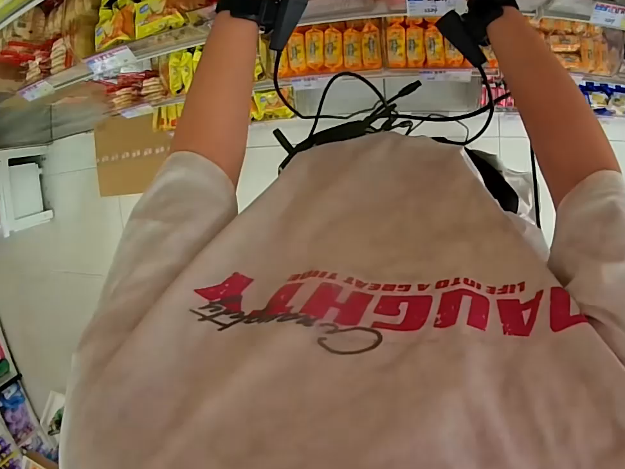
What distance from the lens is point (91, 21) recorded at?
1.853 feet

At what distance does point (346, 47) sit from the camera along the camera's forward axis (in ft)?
2.400

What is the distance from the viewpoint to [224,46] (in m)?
0.347

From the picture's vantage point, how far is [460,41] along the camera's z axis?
36.7 cm

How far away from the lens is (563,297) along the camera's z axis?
0.232 m

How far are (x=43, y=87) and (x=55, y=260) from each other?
62.34 inches

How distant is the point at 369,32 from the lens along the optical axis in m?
0.712

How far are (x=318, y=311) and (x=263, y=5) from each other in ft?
1.019

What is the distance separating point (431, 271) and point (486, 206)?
11.4 cm

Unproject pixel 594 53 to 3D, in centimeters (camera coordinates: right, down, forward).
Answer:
(57.3, -37.9, 59.9)

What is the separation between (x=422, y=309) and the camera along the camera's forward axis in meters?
0.256

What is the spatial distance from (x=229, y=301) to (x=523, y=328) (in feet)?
0.664

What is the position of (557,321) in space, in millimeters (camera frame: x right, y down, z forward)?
(162, 60, 223)

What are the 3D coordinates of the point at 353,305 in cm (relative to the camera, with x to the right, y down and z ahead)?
(2.8, 4.8, 26.6)

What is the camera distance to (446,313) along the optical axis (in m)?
0.245

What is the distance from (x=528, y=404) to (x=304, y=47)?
0.755 m

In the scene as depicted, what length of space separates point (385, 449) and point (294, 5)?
0.403 m

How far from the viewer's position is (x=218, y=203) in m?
0.327
